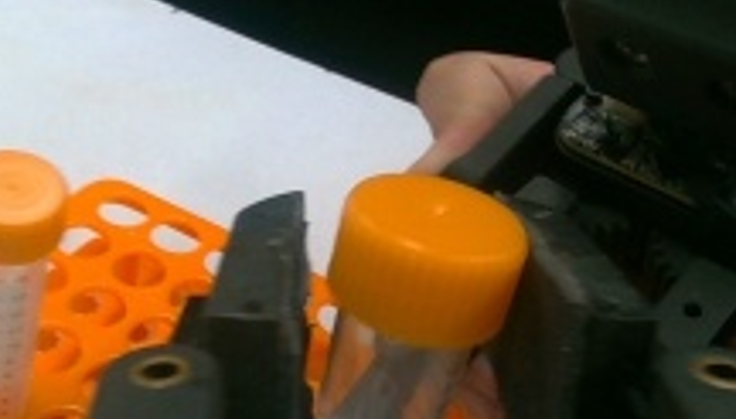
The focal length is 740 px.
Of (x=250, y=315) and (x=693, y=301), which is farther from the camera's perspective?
(x=693, y=301)

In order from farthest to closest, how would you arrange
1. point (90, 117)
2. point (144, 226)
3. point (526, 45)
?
point (526, 45), point (90, 117), point (144, 226)

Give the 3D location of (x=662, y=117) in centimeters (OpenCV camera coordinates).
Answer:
(5.1, -1.6, 13.2)

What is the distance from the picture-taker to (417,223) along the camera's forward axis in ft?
0.30

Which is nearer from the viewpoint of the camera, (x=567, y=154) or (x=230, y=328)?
(x=230, y=328)

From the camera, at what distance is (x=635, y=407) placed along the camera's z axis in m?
0.08

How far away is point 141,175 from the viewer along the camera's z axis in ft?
1.18

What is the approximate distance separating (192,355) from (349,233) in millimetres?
28

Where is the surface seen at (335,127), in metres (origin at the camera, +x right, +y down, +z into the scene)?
(-0.020, -0.049, 0.451)

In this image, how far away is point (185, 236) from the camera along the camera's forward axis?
28.5 centimetres

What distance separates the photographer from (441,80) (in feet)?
0.59

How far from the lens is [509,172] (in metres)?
0.14

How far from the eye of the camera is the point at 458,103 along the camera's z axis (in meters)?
0.17

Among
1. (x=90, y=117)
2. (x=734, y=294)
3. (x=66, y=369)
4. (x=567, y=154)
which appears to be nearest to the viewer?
(x=734, y=294)

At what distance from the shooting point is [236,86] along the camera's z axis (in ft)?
1.50

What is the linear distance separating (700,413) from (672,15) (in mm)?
65

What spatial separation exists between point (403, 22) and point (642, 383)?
108.2cm

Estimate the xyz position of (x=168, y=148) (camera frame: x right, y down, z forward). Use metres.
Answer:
(-0.106, -0.032, 0.387)

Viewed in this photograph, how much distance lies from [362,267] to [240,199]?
283mm

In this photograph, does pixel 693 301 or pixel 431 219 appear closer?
pixel 431 219

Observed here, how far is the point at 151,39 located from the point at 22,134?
0.14m

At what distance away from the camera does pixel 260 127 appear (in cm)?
42.8
